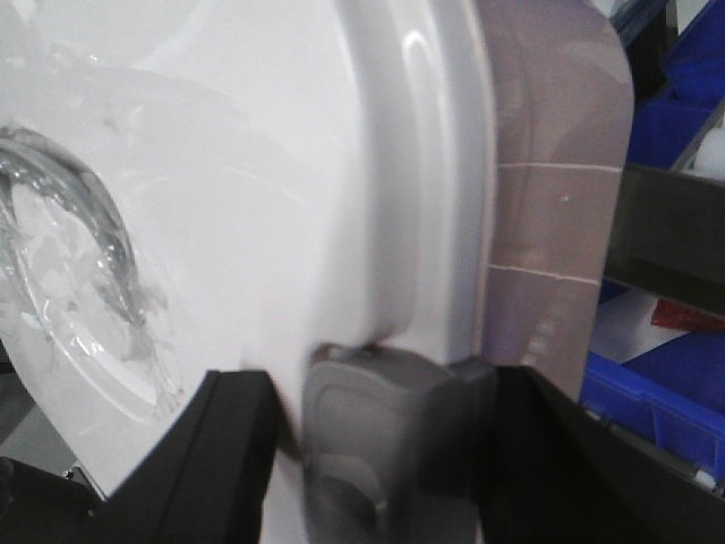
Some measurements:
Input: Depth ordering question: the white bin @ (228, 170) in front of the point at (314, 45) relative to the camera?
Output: no
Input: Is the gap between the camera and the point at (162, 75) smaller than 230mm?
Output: yes
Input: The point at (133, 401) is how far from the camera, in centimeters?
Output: Depth: 16.9cm.
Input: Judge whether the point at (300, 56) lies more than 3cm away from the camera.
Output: yes
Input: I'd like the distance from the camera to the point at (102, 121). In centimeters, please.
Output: Its depth is about 12.1cm.
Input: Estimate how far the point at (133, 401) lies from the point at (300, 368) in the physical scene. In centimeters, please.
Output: About 9.3cm apart.
